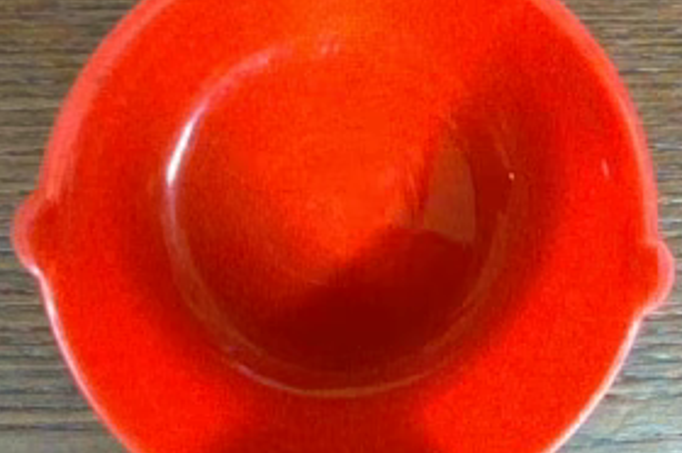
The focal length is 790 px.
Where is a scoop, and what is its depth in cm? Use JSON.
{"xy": [342, 252], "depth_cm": 9.9}
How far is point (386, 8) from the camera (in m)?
0.090
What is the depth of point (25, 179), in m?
0.102
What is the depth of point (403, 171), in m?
0.098
